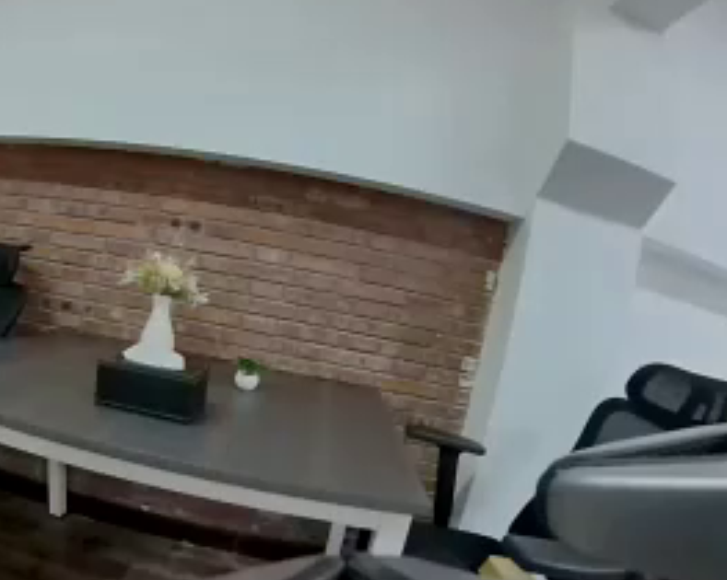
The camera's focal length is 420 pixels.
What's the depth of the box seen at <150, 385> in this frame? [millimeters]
743 millimeters
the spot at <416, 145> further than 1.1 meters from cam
yes
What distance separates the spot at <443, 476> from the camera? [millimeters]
1143 millimeters
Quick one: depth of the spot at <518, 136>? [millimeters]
1347 millimeters
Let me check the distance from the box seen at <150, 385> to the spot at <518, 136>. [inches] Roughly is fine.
52 inches
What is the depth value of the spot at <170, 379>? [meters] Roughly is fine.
0.75 meters
